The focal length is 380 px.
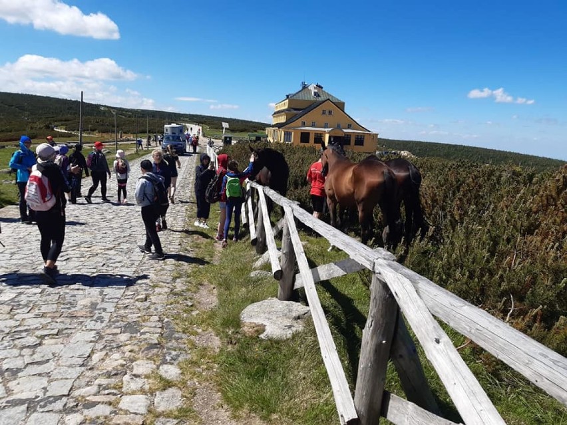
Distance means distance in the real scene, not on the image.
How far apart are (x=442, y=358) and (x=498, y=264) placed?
2974 mm

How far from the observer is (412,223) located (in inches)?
307

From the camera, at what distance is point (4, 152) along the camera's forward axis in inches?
1226

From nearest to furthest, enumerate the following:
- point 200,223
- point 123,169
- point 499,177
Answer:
point 499,177
point 200,223
point 123,169

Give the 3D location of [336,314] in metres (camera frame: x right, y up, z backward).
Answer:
(0.64, -1.23, -4.58)

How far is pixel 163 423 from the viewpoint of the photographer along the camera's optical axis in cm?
309

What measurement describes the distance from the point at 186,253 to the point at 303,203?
13.7 ft

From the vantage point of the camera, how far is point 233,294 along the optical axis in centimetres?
550

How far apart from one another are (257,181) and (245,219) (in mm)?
1136

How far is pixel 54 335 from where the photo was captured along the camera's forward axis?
4.36 m

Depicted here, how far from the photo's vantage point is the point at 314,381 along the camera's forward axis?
135 inches

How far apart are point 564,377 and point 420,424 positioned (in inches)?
43.9

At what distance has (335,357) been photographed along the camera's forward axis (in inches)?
118

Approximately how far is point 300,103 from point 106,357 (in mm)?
65530

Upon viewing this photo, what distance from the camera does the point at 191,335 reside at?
456 cm

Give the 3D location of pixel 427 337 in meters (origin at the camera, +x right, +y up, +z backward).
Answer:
(0.73, -0.64, -1.92)

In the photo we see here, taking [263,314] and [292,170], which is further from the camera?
[292,170]

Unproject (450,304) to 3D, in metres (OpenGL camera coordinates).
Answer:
(0.84, -0.47, -1.90)

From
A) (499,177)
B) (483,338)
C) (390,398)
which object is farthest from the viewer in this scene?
(499,177)

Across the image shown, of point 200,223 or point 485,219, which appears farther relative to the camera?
point 200,223

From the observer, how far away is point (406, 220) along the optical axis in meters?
7.66

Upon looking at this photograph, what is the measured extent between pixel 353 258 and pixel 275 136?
56121mm

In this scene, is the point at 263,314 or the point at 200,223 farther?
the point at 200,223
